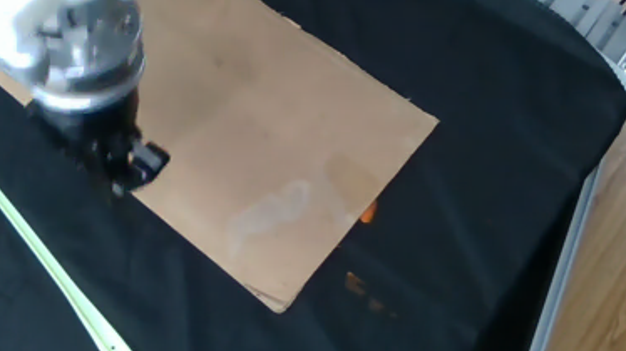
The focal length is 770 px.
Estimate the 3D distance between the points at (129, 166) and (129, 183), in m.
0.02
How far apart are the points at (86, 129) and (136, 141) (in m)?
0.05
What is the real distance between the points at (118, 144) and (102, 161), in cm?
3.2
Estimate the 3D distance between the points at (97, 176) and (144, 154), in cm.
11.2
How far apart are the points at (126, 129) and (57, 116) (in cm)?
5.2
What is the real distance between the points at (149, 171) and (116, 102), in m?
0.07
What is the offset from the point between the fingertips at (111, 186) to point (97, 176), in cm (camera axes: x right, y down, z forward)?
-1.2, -0.9, -0.2
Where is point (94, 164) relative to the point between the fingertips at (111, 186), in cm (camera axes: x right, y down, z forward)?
-1.2, -2.0, -1.7
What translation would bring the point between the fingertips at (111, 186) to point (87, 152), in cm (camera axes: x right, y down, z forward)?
-1.4, -3.1, -3.4
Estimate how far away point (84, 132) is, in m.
0.56
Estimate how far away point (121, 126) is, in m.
0.57
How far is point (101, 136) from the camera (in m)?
0.59
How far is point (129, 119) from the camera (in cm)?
57.1
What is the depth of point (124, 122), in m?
0.57
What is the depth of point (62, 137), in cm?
64.7
